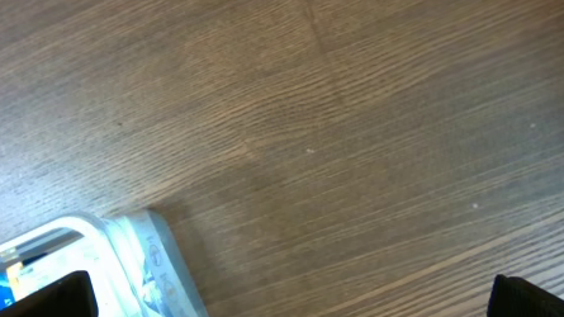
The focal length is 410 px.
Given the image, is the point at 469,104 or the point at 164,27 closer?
the point at 469,104

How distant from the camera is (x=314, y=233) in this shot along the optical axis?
294mm

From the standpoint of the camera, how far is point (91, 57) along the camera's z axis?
0.310 meters

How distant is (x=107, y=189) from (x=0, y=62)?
0.128 m

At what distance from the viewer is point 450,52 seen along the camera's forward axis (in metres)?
0.280

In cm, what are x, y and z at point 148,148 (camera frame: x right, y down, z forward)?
(-9.7, -0.7, 30.6)

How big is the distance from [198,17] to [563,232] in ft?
0.983

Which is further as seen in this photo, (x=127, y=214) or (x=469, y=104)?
(x=127, y=214)

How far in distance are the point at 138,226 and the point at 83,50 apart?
14.1 centimetres

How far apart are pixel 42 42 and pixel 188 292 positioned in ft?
0.707

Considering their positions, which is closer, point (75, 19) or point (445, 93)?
point (445, 93)

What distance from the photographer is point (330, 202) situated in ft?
0.958

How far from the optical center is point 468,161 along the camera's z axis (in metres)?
0.280

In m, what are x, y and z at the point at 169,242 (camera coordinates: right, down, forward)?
(-0.079, 0.059, 0.298)

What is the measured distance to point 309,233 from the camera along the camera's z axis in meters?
0.294

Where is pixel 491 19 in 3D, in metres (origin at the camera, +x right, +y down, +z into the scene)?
(0.147, -0.098, 0.277)

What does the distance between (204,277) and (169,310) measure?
40 millimetres

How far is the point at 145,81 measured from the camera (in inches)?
12.04

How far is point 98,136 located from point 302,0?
0.180 meters

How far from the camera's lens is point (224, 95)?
0.299m

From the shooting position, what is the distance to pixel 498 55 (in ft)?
0.907
